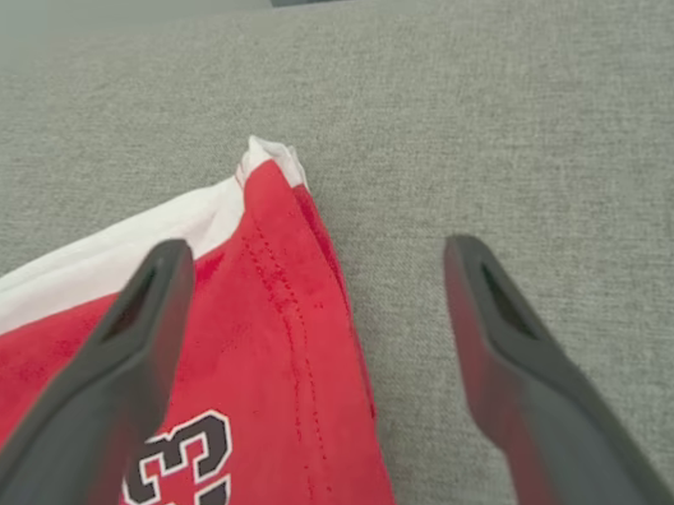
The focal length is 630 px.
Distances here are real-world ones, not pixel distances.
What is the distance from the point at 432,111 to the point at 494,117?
0.022 metres

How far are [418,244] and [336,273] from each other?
31mm

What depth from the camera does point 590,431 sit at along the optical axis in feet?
0.258

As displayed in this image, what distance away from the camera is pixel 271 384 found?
165 mm

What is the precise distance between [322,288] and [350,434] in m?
0.041

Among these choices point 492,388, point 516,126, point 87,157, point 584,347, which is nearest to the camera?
point 492,388

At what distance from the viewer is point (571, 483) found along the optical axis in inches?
2.92

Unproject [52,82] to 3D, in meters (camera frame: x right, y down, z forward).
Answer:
(-0.144, -0.087, 0.307)

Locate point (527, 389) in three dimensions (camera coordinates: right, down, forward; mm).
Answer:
(25, 18, 85)

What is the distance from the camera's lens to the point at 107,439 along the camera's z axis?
0.075 meters

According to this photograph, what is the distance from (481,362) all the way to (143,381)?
0.048m

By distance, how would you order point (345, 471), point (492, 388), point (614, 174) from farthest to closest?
1. point (614, 174)
2. point (345, 471)
3. point (492, 388)

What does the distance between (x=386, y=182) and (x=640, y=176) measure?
7.5 centimetres

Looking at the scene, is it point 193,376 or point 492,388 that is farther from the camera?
point 193,376

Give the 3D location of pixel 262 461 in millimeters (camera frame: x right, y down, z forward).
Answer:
(-18, 50, 155)

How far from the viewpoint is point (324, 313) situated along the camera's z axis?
17.2cm

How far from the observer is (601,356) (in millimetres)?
166

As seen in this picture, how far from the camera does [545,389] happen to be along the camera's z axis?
8.5 centimetres

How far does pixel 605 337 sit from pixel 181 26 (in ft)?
0.799

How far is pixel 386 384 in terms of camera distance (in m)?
0.176

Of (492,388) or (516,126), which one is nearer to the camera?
(492,388)

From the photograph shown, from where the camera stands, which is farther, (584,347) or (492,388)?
(584,347)

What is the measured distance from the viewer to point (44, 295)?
0.649 feet
